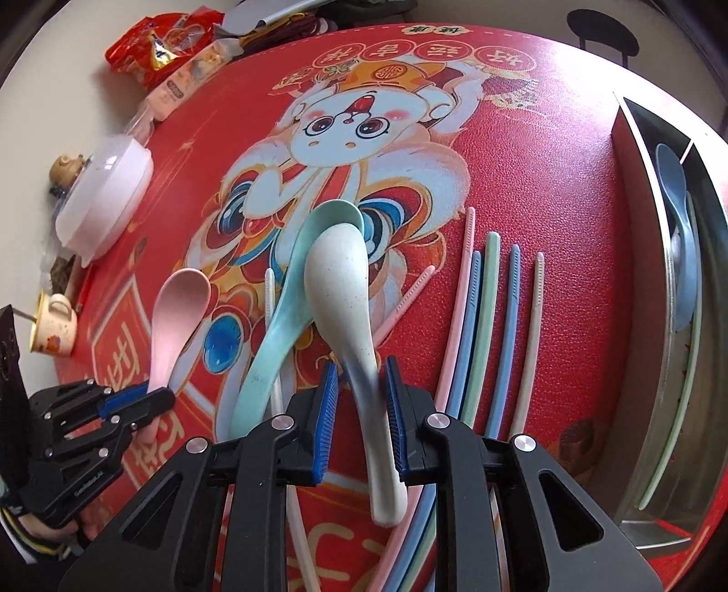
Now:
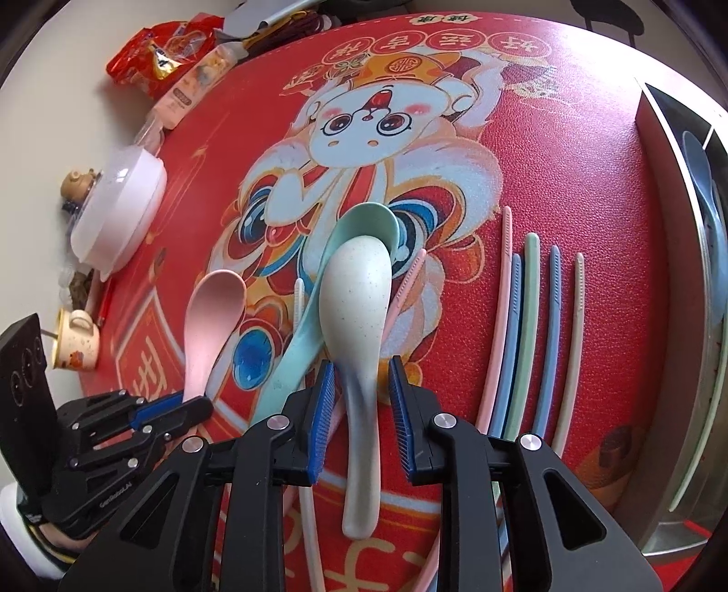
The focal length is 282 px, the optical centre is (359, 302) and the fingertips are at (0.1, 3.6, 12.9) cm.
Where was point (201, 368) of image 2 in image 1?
[166, 360]
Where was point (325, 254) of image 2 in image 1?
[295, 246]
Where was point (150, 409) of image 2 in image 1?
[118, 399]
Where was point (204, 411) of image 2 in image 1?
[167, 401]
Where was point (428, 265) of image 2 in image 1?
[392, 259]
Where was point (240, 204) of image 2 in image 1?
[221, 197]
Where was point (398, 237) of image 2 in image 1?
[364, 232]
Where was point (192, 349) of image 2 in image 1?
[158, 342]
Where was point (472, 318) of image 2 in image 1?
[430, 309]
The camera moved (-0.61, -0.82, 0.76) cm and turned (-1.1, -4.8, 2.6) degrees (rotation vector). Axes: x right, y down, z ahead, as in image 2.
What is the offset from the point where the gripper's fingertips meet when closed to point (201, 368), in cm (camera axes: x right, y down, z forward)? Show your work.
Same point in image 1: (166, 360)
Lens distortion: too large to triangulate
Depth by eye ≈ 16.1 cm
Right of the camera ≈ -10.4 cm
Down from the camera ≈ 4.3 cm
From the fingertips = (right, down, depth) - fingertips = (-10.4, 4.3, 16.1) - (0.1, 3.6, 12.9) = (-10.5, 0.7, 3.2) cm
Between the fingers? no
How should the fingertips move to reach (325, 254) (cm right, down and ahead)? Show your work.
Same point in image 1: (295, 246)
Lens distortion: too large to triangulate
Depth by eye ≈ 14.2 cm
Right of the camera = (x - centre x) × depth / focal length = (325 - 359) × 14.2 / 282 = -1.7 cm
Down from the camera = (y - centre y) × depth / focal length = (254 - 302) × 14.2 / 282 = -2.4 cm
From the fingertips = (right, down, depth) - fingertips = (-1.7, -2.4, 14.2) - (0.1, 3.6, 12.9) = (-1.8, -6.0, 1.3) cm
Between the fingers? no
